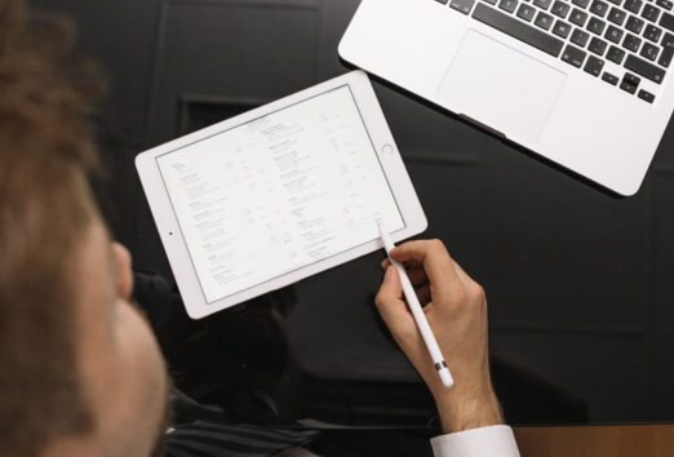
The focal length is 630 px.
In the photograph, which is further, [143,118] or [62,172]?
[143,118]

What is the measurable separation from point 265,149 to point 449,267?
0.21 metres

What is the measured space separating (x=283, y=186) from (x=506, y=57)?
26cm

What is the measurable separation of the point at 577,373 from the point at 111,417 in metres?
0.44

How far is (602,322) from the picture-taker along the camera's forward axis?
621mm

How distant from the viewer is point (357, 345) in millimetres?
607

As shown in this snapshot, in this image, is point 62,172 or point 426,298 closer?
point 62,172

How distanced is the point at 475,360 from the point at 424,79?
281 millimetres

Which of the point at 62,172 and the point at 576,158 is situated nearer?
the point at 62,172

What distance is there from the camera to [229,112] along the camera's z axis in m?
0.63

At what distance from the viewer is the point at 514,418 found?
0.60 meters

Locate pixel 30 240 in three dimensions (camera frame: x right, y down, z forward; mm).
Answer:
(-143, 6, 294)

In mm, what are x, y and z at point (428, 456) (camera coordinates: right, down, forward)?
(113, 282, 777)

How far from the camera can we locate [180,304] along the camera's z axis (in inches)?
23.7

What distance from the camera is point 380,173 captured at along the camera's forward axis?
0.62 metres

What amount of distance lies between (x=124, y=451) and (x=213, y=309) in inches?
8.6

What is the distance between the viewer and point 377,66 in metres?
0.63

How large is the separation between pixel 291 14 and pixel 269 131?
14 centimetres

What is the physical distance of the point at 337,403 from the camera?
596 mm

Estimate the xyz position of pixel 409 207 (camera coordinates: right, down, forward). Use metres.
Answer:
(0.07, -0.02, 0.62)

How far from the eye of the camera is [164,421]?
0.46 meters
